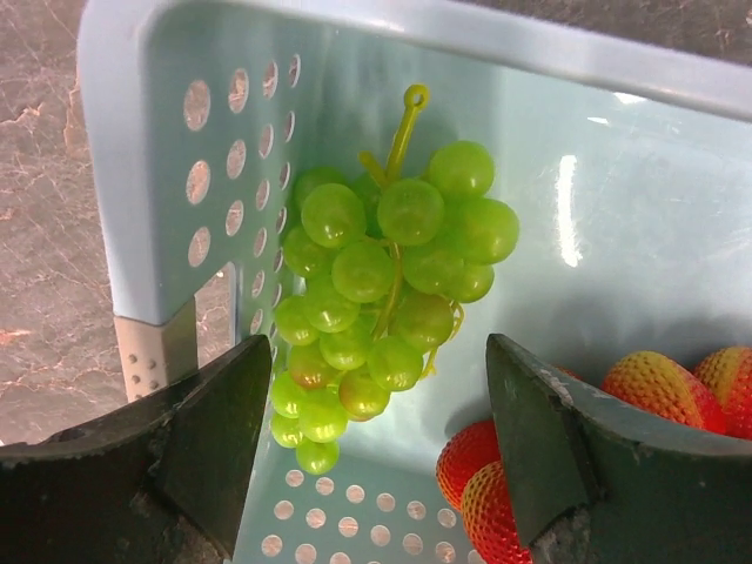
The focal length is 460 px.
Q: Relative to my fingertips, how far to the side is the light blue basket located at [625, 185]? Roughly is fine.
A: 0.08 m to the right, roughly.
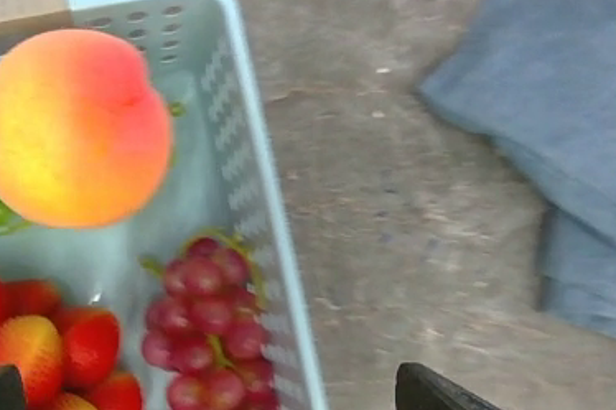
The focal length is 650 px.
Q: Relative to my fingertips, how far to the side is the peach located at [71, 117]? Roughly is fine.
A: 0.05 m to the left, roughly.
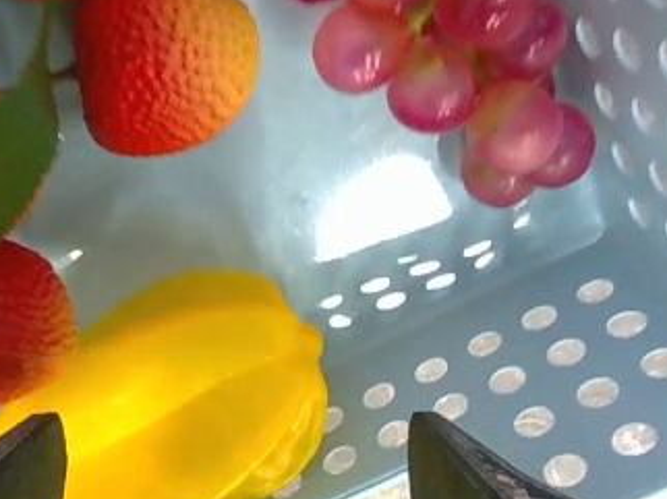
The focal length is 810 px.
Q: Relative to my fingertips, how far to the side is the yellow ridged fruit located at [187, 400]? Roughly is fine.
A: 0.01 m to the left, roughly.
